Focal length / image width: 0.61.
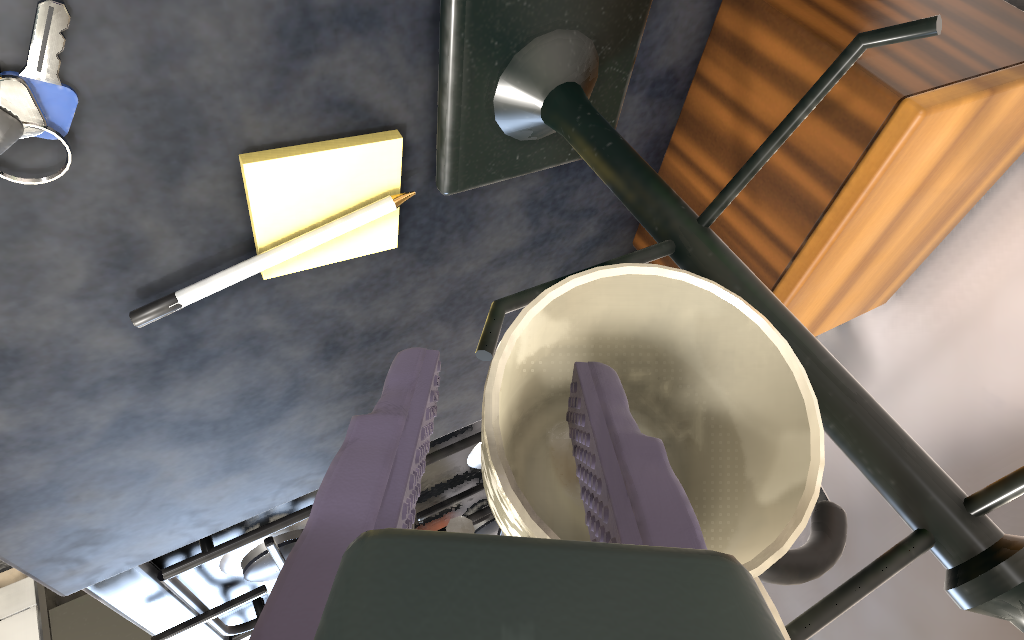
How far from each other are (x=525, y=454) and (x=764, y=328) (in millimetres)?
103

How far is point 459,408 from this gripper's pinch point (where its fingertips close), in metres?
0.394

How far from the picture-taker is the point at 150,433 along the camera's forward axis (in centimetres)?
37.7

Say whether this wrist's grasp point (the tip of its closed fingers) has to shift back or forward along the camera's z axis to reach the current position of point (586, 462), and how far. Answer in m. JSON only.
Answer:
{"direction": "back", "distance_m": 0.036}

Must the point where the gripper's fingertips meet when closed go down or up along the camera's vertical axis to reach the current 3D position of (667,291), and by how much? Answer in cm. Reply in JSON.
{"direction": "up", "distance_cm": 2.5}

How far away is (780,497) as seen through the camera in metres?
0.164

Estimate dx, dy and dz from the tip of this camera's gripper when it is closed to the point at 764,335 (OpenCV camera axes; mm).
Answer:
(70, -13, 4)

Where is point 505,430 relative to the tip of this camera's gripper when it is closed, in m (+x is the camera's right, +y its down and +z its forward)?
(0.000, 0.021, 0.052)

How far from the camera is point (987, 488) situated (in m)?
0.181

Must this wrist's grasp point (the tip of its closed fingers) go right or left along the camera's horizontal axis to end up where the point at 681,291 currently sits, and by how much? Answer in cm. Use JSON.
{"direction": "right", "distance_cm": 5.0}

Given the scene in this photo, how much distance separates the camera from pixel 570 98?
291 mm

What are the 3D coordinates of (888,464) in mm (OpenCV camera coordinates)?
(116, 44, 196)

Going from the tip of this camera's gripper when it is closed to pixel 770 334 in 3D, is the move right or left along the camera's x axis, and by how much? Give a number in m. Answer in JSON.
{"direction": "right", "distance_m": 0.071}

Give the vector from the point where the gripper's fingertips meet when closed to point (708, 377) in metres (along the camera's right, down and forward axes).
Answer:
(0.065, 0.002, 0.037)

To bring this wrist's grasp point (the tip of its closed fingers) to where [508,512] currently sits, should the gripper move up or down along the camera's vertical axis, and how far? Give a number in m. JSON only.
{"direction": "down", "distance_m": 0.030}

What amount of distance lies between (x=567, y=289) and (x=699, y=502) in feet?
0.318

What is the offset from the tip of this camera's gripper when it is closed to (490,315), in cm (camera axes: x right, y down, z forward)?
(-0.5, -1.8, 4.6)

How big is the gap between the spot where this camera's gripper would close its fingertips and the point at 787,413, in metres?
0.077

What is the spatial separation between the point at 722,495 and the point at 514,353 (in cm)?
8.9

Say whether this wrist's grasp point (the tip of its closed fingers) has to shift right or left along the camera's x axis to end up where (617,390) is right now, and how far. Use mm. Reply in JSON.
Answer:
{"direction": "right", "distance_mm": 27}
